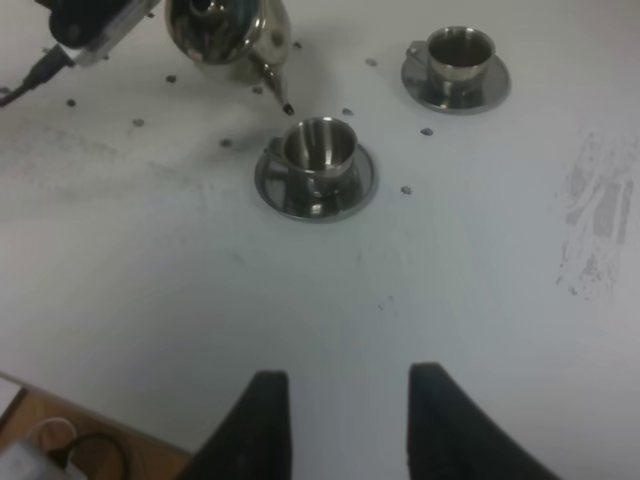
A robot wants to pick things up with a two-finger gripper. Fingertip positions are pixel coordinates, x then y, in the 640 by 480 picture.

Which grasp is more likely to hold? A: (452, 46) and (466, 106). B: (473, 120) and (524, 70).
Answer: A

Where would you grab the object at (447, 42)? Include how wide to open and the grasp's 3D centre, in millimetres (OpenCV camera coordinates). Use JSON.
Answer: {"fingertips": [[403, 80], [505, 75]], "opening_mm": 89, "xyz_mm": [120, -145, 531]}

